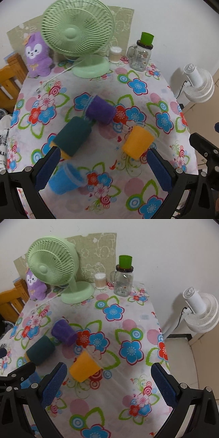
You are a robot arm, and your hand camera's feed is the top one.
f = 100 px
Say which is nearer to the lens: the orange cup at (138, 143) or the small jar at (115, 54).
The orange cup
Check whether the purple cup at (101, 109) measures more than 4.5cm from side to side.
Yes
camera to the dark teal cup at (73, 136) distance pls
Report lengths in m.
0.24m
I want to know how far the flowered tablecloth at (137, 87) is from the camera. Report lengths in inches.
15in
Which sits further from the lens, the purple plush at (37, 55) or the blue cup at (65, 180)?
The purple plush
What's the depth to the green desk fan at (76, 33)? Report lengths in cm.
19cm
